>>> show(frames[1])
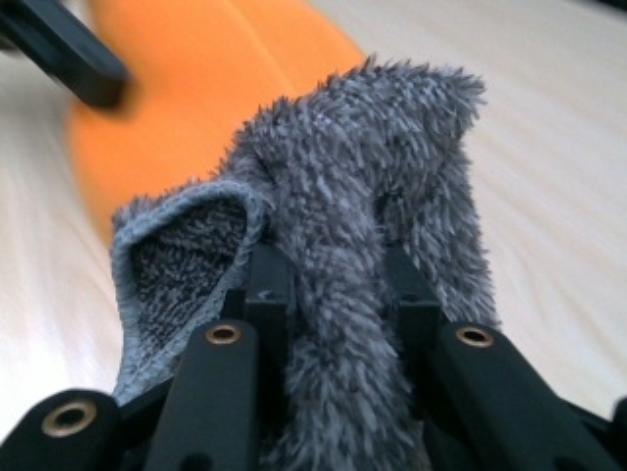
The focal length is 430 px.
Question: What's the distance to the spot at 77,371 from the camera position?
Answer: 156 mm

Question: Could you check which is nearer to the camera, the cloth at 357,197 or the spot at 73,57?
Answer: the cloth at 357,197

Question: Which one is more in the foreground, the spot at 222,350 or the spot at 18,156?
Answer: the spot at 222,350

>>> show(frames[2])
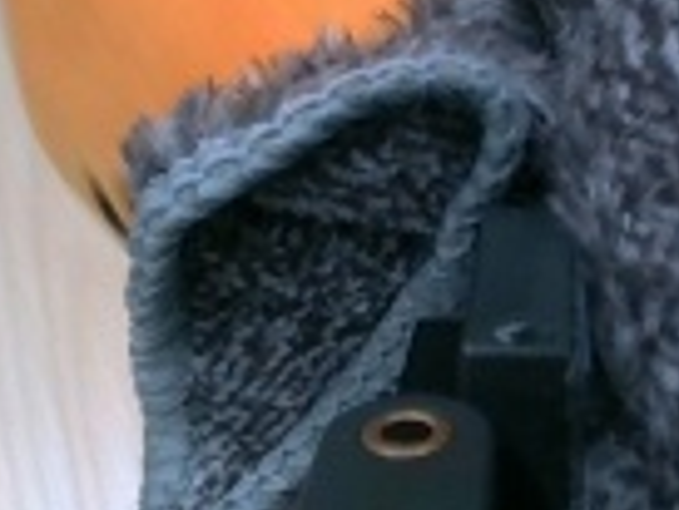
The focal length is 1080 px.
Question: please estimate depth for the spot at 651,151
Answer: 80 mm

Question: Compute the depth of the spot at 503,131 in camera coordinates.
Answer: 88 mm

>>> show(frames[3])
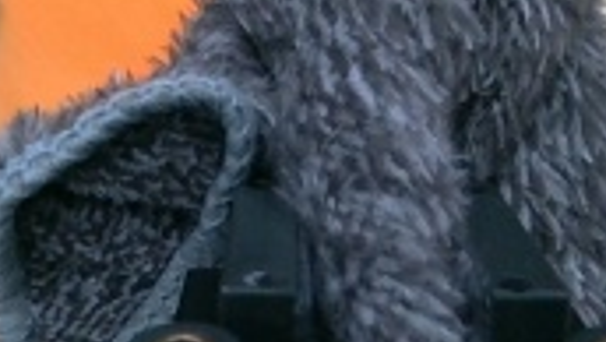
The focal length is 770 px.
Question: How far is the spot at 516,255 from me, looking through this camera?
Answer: 78 mm

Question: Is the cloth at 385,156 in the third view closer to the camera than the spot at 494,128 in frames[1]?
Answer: yes

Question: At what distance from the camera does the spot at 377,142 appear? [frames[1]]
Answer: 90 mm

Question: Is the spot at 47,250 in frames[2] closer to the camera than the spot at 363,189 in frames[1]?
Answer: no

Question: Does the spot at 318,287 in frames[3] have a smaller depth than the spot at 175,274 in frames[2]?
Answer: yes

